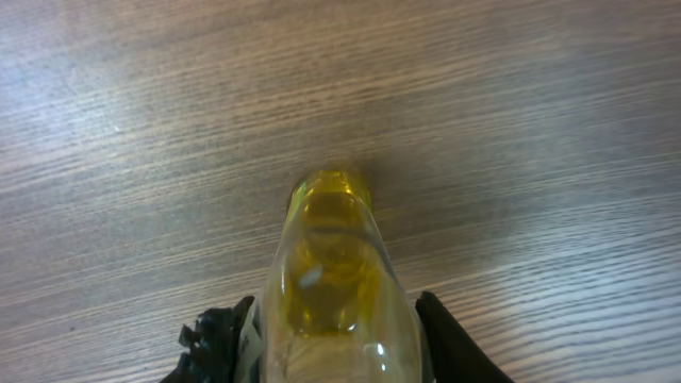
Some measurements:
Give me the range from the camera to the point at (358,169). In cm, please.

The point at (358,169) sits about 19.9 cm away.

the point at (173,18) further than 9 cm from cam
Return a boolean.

True

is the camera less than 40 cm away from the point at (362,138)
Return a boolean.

True

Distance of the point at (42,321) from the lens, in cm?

Its depth is about 21.0 cm.

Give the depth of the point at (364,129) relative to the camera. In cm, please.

19.5 cm.

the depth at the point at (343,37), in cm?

Roughly 18.4 cm.

